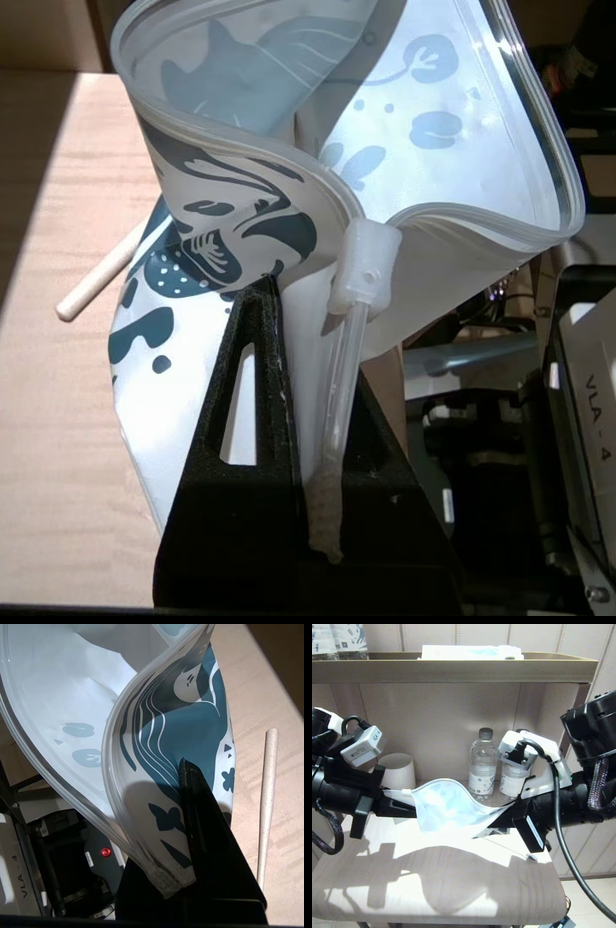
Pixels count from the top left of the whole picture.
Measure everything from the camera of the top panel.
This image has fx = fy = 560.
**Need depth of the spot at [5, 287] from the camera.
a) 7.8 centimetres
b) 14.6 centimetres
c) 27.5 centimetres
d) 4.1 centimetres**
c

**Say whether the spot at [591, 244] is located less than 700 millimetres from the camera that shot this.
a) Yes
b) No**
a

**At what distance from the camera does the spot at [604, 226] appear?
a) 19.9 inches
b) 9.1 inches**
a

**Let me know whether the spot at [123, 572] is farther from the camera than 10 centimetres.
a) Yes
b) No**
a

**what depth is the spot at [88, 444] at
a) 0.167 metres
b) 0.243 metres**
b

